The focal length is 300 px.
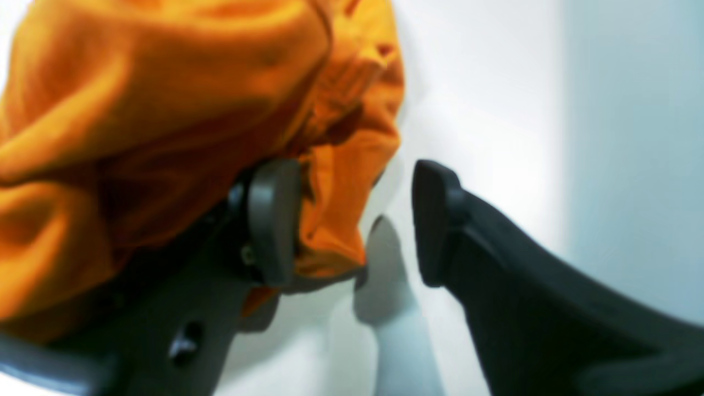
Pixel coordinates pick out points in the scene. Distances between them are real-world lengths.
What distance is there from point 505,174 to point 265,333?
12.6 cm

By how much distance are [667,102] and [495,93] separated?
7.9 cm

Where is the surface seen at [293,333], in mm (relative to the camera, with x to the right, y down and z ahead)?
(-25, 56, 124)

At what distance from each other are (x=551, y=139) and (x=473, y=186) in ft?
0.15

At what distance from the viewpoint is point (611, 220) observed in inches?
4.98

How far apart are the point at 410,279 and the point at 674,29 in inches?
7.52

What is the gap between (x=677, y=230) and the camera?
0.402ft

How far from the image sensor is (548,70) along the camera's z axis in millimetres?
153

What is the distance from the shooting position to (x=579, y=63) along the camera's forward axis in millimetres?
153

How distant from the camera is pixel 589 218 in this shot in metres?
0.13

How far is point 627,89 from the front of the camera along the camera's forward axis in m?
0.14

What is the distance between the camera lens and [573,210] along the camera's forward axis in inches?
5.11

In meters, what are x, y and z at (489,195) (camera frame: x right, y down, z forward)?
(0.061, -0.001, 0.136)

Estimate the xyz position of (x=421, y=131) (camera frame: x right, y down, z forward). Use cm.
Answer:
(3.4, -3.3, 14.9)

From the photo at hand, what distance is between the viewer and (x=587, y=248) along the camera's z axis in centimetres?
12.4

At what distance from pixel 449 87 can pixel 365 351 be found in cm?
13.2

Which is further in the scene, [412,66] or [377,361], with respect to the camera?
[412,66]

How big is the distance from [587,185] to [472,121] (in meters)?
0.06

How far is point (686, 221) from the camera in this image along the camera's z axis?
12.3 cm
